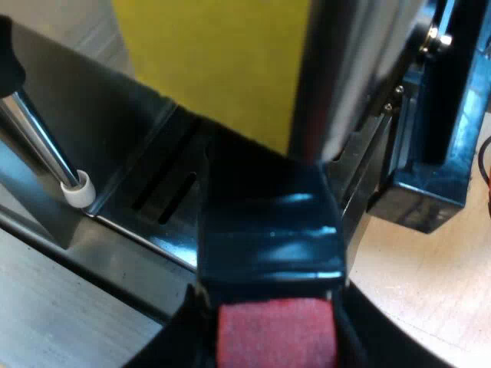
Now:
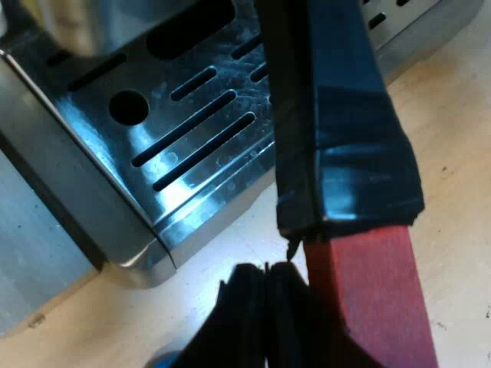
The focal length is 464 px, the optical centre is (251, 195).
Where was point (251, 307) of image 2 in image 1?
on the gripper
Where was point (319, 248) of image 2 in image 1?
on the gripper
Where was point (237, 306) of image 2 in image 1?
on the gripper
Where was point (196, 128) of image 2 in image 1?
hidden
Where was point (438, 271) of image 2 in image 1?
out of view
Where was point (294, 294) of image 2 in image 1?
on the gripper
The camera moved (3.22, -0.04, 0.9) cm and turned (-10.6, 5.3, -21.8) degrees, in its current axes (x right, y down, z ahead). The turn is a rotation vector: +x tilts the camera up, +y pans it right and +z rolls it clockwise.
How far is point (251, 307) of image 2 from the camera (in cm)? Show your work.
In image 1: it moves with the camera, so can't triangulate
Depth by eye ≈ 8.5 cm
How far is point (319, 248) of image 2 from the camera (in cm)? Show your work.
In image 1: it moves with the camera, so can't triangulate
Depth by eye ≈ 8.8 cm
